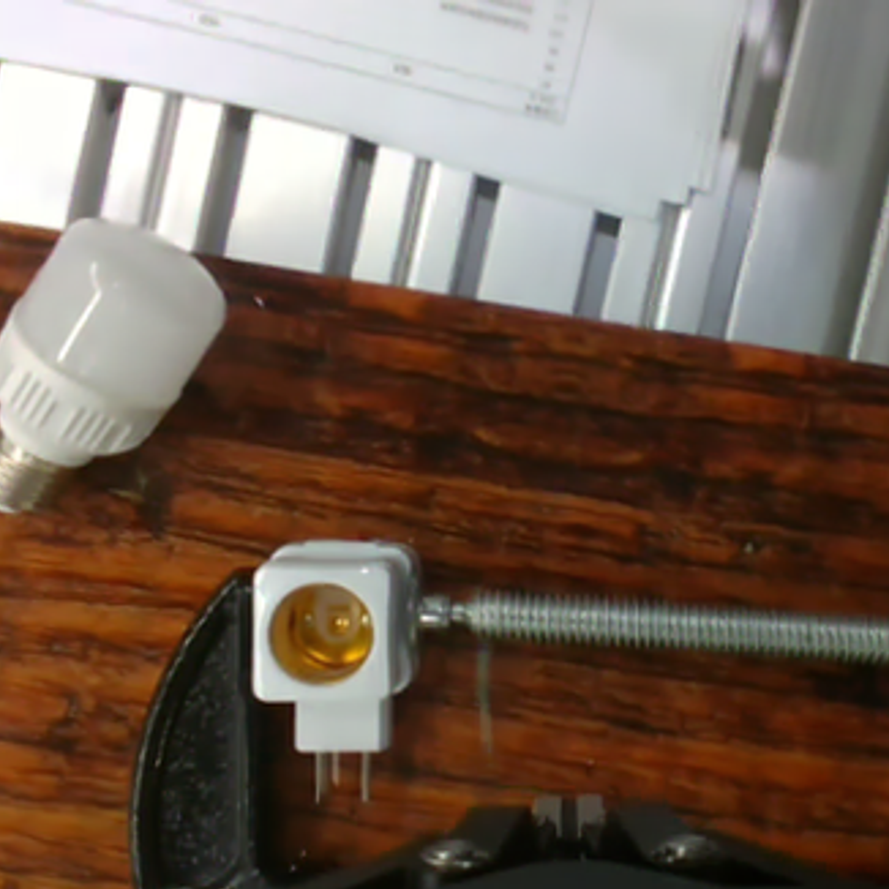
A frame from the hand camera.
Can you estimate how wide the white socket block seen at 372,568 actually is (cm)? 4.7
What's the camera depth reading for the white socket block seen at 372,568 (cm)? 34.8
